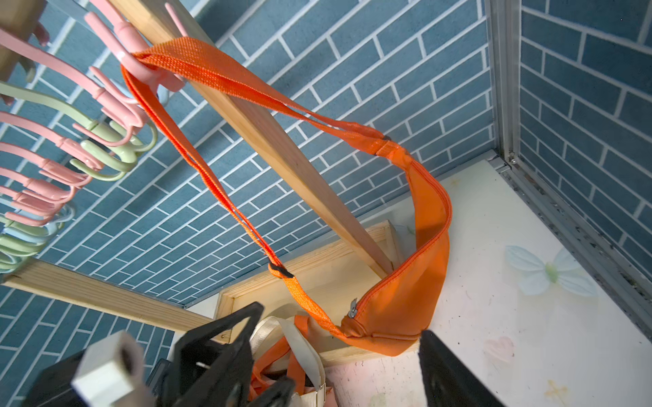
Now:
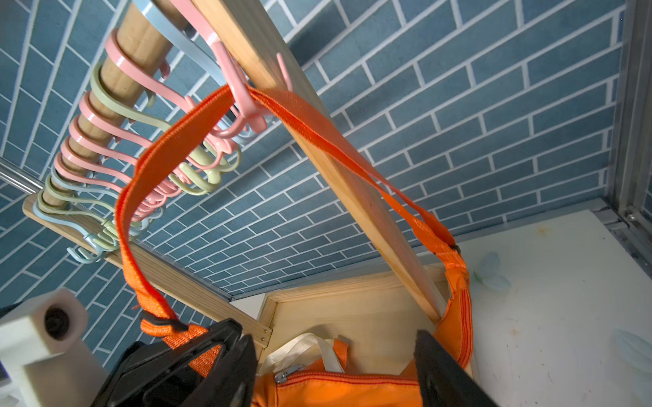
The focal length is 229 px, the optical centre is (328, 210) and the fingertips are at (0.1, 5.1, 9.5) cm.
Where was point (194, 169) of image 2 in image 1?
[100, 147]
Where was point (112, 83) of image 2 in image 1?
out of view
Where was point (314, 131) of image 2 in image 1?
[216, 73]
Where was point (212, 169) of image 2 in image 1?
[123, 148]
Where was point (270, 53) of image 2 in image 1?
[159, 5]
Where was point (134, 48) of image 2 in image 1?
out of view
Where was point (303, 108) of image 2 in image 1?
[199, 50]
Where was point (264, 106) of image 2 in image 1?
[159, 67]
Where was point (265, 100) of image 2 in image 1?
[156, 59]
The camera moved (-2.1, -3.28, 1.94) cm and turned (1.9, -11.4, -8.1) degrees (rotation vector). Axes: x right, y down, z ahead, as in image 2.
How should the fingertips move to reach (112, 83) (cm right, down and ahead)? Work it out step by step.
Same point in image 1: out of view, so can't triangulate
Estimated depth ≈ 18.9 cm
Right of the camera ≈ -17.9 cm
Down from the camera ≈ -9.8 cm
From the fingertips = (right, down, depth) - fingertips = (-17.9, -9.8, 18.9) - (0.1, 5.1, 9.5) = (-18.0, -14.9, 9.4) cm
Would closing now pinch that exact spot? no
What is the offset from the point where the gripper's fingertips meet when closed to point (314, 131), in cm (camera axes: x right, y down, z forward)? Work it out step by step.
Same point in image 1: (216, 73)
Lens distortion: small, but non-square pixels can throw off triangulation
Estimated depth ≈ 14.7 cm
Right of the camera ≈ -0.9 cm
Down from the camera ≈ -4.8 cm
From the fingertips = (right, down, depth) - fingertips = (-0.9, -4.8, 14.7) - (0.1, 5.1, 9.5) = (-1.0, -9.9, 5.2) cm
Would closing now pinch that exact spot? no
